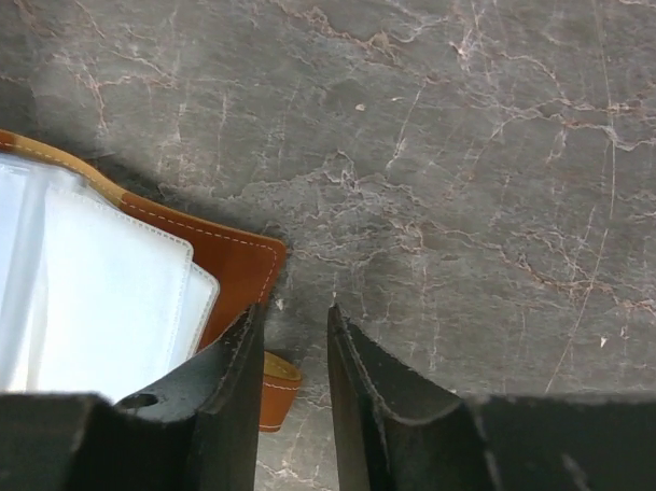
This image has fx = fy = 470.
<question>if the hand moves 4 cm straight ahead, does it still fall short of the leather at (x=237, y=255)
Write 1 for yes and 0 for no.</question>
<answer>0</answer>
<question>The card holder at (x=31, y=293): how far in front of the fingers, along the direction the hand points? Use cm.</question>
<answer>0.7 cm.</answer>
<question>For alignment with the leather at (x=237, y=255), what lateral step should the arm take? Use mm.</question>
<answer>Left by 20 mm.</answer>
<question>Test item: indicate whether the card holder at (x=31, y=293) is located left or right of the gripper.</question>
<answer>Left.</answer>
